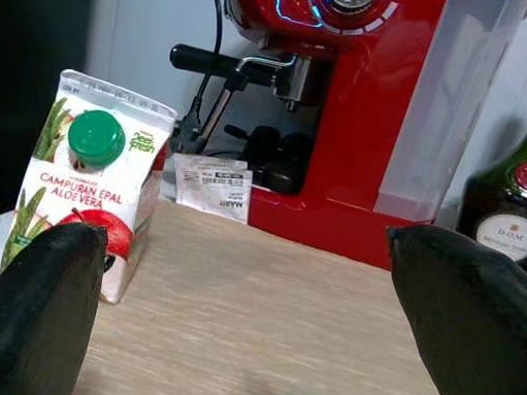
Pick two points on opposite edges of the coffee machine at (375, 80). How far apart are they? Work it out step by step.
Physical size ≈ 26.5 cm
Opposite edges: (226, 12), (473, 125)
Size in pixels = sqrt((473 - 226)^2 + (125 - 12)^2) = 272 px
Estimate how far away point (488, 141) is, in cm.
53.3
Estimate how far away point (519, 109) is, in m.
0.52
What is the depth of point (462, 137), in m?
0.37
